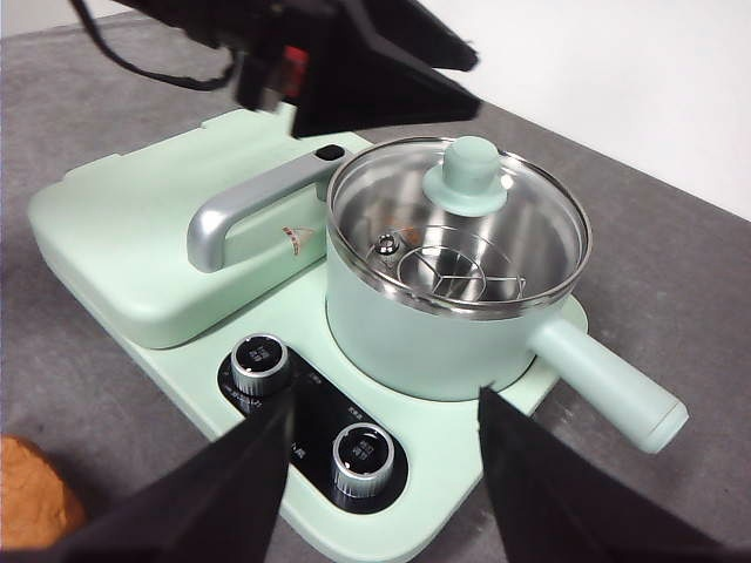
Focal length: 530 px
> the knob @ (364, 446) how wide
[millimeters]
30 mm
